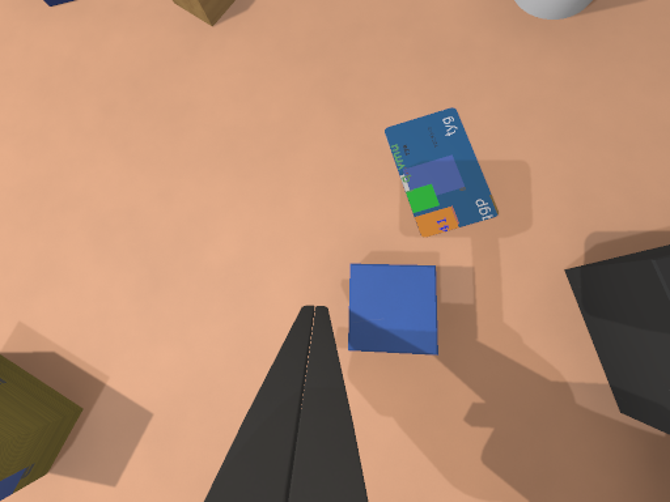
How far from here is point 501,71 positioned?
19.7 cm

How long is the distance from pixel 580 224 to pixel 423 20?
0.190 meters

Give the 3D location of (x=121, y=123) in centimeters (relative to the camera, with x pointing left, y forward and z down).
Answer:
(17.3, 21.7, -10.3)

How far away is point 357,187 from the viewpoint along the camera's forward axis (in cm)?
19.2

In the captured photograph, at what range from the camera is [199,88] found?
216mm

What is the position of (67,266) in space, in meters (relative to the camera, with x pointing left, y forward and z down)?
(0.201, 0.201, 0.011)

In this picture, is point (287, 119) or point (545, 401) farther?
point (287, 119)

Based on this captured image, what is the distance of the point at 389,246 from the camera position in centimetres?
18.3

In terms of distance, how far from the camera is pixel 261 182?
7.83 inches

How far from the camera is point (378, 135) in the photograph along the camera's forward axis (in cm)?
19.7

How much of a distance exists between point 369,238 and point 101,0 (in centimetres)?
32.2

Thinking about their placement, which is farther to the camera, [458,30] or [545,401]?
[458,30]

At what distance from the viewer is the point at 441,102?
0.197 metres

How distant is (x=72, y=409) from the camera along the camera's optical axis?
178mm

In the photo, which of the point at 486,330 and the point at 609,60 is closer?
the point at 486,330

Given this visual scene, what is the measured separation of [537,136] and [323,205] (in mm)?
156

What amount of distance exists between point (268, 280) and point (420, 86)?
181 millimetres
